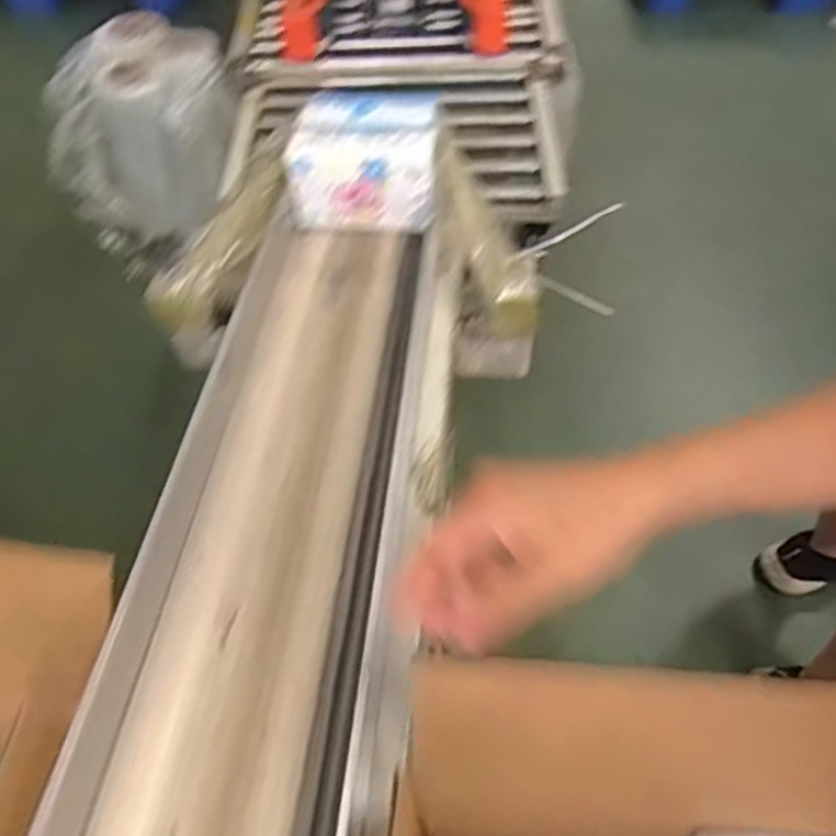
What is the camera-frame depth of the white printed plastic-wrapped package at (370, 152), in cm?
76.6
